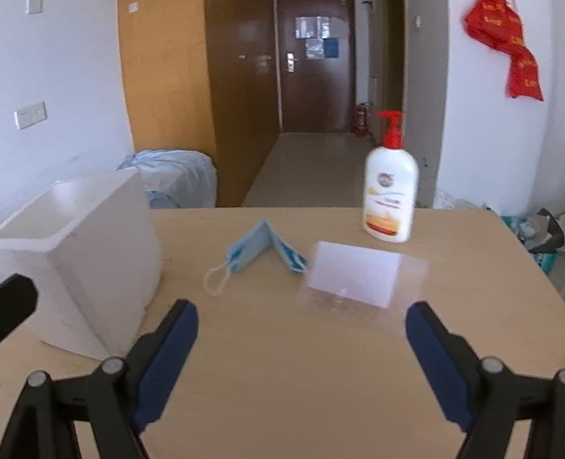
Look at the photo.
Checking: how far is the surface at <444, 61> from my camera right now in feet?
3.9 ft

How far do you reckon the surface at <252, 339> is from the surface at <171, 109> in feet?
5.3 ft

The surface at <259, 378>: more than 0.53 ft from the lens or not?
yes

From the surface at <444, 61>, how far is the surface at <366, 53> in feet?
8.3 ft

What is the distance between the surface at <259, 378> and the surface at <189, 90>, measured point to point in feet?
5.3 ft

